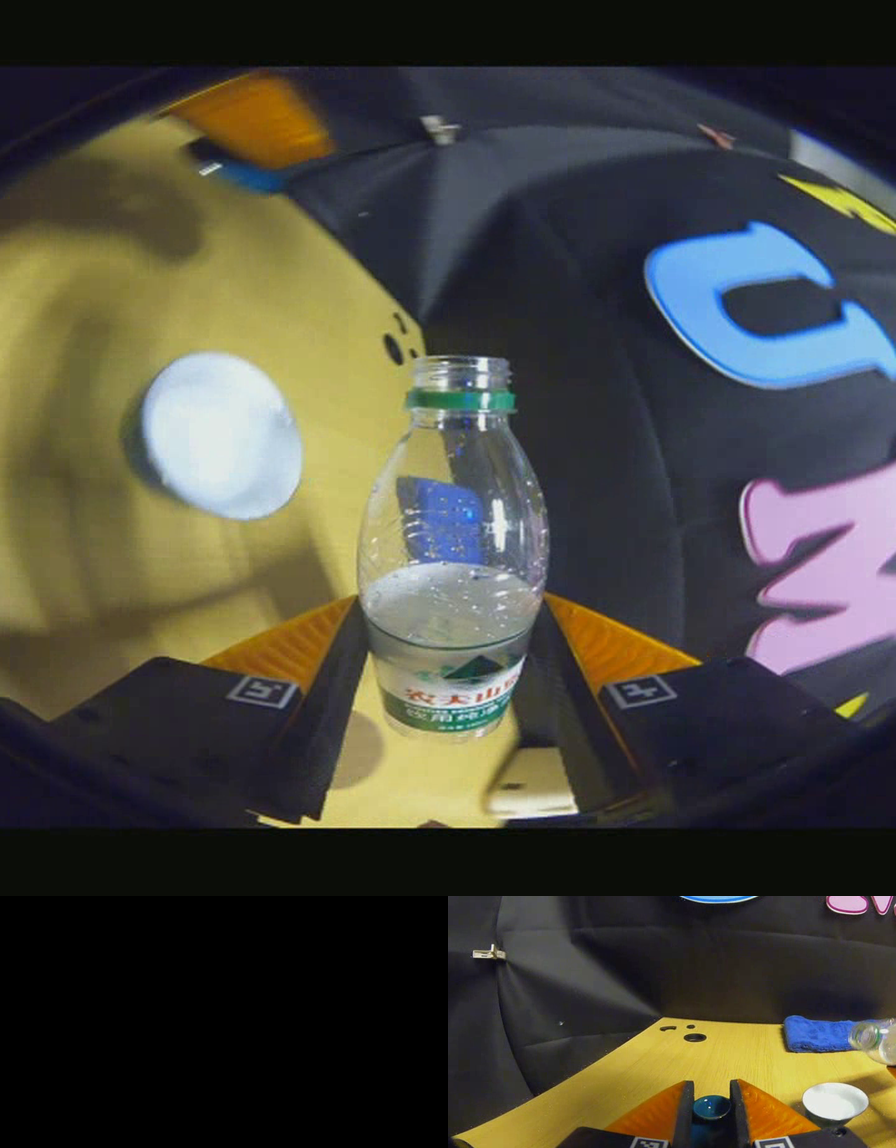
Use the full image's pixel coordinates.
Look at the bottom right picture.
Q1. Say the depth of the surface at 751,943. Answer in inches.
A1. 17.7 in.

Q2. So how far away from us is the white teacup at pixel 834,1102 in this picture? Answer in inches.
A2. 7.3 in.

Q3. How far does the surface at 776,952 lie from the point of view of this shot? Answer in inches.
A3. 17.4 in.

